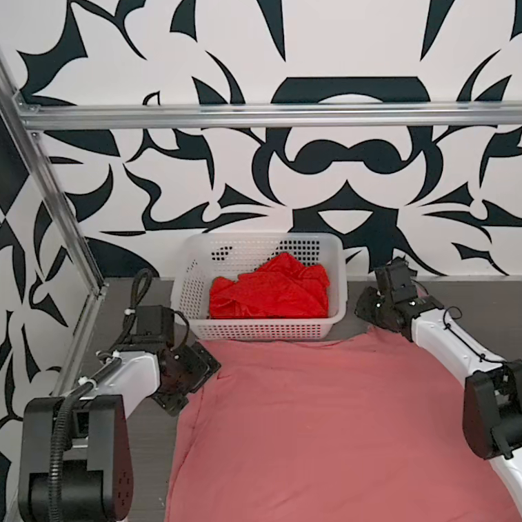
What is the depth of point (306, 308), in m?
1.127
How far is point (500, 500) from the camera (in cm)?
88.7
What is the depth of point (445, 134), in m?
1.007
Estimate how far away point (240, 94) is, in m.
0.945
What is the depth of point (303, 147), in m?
1.030
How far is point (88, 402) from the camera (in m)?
0.526
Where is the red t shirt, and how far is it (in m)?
(283, 285), 1.143 m
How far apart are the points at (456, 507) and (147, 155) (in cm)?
87.5
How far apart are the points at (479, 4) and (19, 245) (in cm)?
91.3
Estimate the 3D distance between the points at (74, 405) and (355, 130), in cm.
72.5
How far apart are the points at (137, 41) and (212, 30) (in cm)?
12.9
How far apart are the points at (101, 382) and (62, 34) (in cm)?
63.6
